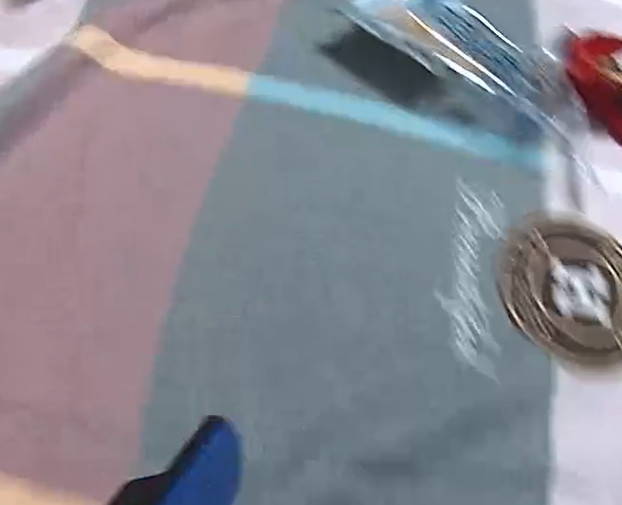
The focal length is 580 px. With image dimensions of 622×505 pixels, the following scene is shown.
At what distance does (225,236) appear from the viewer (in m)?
0.235

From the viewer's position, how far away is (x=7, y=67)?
0.864 ft

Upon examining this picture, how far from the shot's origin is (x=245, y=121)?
0.877 feet

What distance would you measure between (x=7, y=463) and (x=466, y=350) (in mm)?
182

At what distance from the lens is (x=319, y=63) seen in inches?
11.56

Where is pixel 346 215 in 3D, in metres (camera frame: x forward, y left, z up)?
(0.248, -0.015, 0.016)

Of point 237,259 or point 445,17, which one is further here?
point 445,17

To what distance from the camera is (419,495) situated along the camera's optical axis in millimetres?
190

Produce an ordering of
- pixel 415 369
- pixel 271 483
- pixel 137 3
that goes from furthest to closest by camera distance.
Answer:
pixel 137 3, pixel 415 369, pixel 271 483

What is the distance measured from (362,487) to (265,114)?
6.73 inches

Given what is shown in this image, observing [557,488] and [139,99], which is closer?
[557,488]

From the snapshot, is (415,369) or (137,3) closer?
(415,369)

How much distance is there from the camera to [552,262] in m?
0.249

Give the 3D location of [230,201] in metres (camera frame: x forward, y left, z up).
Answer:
(0.244, 0.034, 0.021)

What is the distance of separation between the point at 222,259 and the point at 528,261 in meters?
0.134

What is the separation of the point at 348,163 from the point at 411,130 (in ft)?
0.132

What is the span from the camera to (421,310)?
0.229 meters

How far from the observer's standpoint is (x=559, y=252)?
0.253 meters

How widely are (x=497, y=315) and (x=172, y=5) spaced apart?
0.768ft

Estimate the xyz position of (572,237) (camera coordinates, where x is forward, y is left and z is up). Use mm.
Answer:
(259, -124, 8)

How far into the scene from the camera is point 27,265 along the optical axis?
217 mm

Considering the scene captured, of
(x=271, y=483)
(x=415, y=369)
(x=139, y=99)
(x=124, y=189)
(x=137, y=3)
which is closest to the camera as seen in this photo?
(x=271, y=483)

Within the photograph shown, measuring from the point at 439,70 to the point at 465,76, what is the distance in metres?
0.013
